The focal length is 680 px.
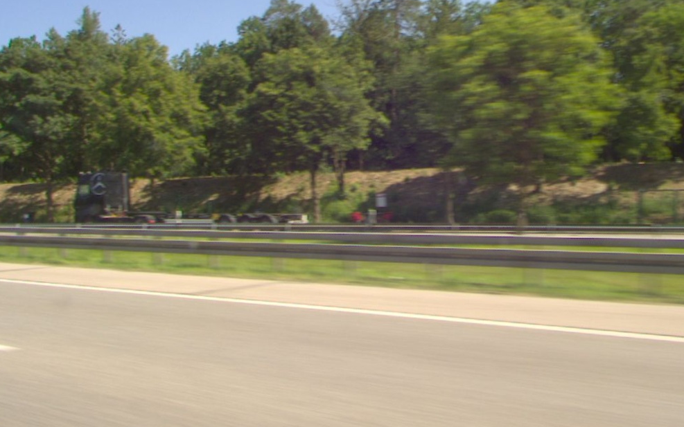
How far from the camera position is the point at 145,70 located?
4942cm

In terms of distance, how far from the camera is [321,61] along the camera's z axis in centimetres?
4739

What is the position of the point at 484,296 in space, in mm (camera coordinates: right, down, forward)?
(2367, 1326, 11101)

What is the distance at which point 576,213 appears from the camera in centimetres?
4428

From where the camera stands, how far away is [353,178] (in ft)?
187

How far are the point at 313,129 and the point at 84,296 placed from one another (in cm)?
3433

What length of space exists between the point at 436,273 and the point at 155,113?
3947 cm

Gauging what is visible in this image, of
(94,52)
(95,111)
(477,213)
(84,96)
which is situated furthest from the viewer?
(94,52)

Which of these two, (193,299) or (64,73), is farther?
(64,73)

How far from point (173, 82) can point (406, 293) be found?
42.2 m

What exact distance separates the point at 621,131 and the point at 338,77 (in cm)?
1957

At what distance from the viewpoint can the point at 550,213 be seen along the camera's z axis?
42130 millimetres

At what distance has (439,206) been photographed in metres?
49.2

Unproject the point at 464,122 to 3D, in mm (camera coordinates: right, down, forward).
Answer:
(4327, -3051, 23531)

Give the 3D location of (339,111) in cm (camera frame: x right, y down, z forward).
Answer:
(-12, -653, 4555)

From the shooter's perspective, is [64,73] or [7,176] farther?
[7,176]

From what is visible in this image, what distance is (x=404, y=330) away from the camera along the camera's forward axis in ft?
27.1

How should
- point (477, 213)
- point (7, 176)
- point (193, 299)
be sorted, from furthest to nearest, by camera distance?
point (7, 176) → point (477, 213) → point (193, 299)

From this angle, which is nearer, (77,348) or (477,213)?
(77,348)

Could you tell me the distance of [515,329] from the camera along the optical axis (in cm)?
807

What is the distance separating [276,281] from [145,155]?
1477 inches

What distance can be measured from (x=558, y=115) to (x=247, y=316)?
17979 mm

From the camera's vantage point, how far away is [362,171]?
58.1 metres
